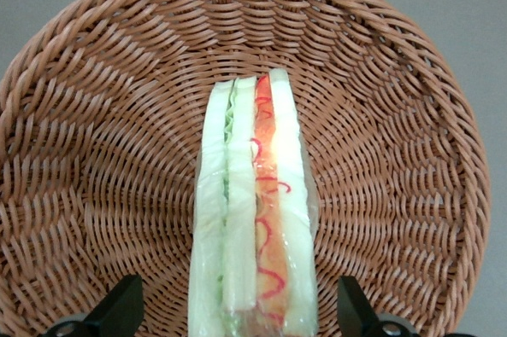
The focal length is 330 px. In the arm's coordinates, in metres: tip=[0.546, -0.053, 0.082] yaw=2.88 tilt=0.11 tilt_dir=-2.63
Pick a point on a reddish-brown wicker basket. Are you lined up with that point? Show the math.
Reddish-brown wicker basket: at (98, 106)
Spot straight below the gripper: (242, 280)
Gap right in the image ~ -0.089 m
Gap up in the image ~ 0.093 m
Image right, in the arm's axes = (cos(yaw), sin(yaw)) = (cos(2.88), sin(2.88)) = (-0.966, 0.259)
Image up, in the arm's axes = (-sin(yaw), cos(yaw)) = (-0.259, -0.966)
Move = gap right * image right + gap up * image up = -0.089 * (-0.966, 0.259) + 0.093 * (-0.259, -0.966) = (0.062, -0.113) m
Goal = tip + move = (0.546, -0.053) + (0.062, -0.113) = (0.608, -0.166) m
Distance to move = sqrt(0.062**2 + (-0.113)**2) = 0.129 m
Lined up (within 0.02 m)? 0.129 >= 0.02, so no
